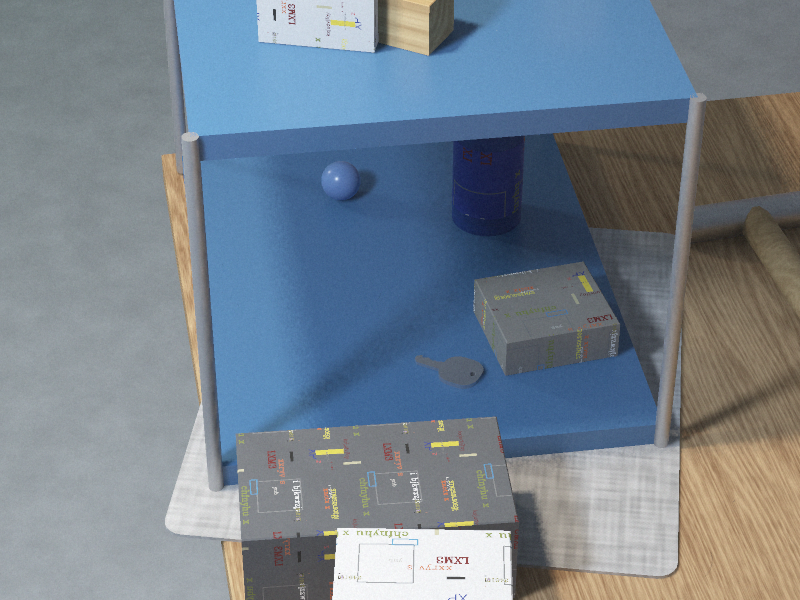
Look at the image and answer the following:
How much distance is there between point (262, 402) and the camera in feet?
4.27

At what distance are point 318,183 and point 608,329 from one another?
0.29m

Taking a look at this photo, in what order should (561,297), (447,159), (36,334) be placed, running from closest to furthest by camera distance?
(561,297) < (447,159) < (36,334)

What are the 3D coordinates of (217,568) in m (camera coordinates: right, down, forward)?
(-0.218, 0.321, 2.380)

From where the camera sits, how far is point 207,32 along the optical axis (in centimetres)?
119.3

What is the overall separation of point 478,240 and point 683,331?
164 millimetres

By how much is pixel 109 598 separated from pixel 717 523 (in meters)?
1.25

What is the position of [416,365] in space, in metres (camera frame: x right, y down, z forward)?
(0.011, 0.044, 1.332)

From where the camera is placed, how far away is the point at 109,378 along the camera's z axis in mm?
2661

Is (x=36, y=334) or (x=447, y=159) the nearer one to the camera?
(x=447, y=159)

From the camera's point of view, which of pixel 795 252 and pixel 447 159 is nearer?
pixel 795 252

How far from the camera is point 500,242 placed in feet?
4.74

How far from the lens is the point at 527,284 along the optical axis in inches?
53.35

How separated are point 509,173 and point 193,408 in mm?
1263

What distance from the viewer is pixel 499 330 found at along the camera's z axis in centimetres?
131.8

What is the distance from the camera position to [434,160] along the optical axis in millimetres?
1528

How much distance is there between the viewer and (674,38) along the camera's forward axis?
132.90 inches
